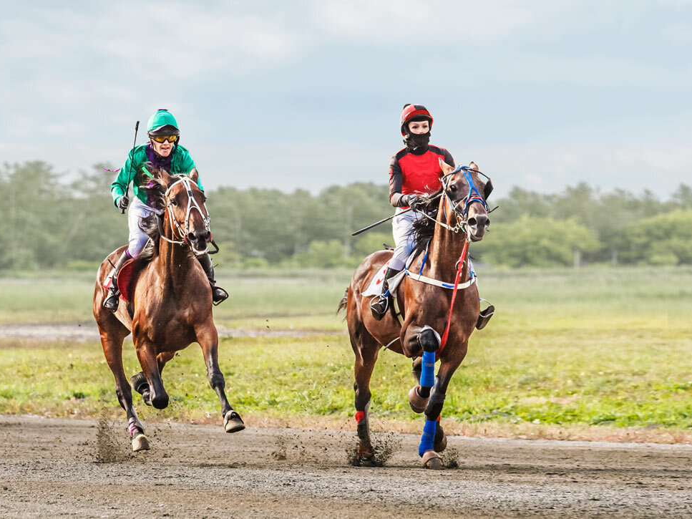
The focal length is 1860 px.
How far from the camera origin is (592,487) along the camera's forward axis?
18302 mm

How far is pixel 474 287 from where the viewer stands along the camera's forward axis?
67.6ft

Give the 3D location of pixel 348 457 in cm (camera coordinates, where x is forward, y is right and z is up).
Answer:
(2247, 3, -239)

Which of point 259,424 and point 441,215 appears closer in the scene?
point 441,215

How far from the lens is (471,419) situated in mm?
31505

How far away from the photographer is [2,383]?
41.5m

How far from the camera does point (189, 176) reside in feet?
64.8

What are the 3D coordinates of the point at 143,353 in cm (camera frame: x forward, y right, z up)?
(2003, -218, -101)

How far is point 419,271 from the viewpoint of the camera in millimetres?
20330

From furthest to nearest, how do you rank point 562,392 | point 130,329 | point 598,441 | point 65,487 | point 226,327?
point 226,327, point 562,392, point 598,441, point 130,329, point 65,487

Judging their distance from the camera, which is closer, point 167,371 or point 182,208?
point 182,208

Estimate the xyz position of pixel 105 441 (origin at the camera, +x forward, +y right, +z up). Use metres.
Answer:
(24.07, -3.11, -2.35)

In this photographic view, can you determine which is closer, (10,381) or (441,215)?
(441,215)

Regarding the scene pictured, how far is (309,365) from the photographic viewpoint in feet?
136

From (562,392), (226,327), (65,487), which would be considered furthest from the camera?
(226,327)

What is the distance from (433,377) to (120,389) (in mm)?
5404

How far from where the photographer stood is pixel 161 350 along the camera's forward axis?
20199 millimetres

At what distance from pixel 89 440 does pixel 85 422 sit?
495 cm

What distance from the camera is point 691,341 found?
57992mm

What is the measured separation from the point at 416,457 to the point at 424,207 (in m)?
3.75

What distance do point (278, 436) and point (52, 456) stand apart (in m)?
4.11

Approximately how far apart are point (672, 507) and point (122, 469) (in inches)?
280

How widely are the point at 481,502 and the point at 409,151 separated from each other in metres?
6.27
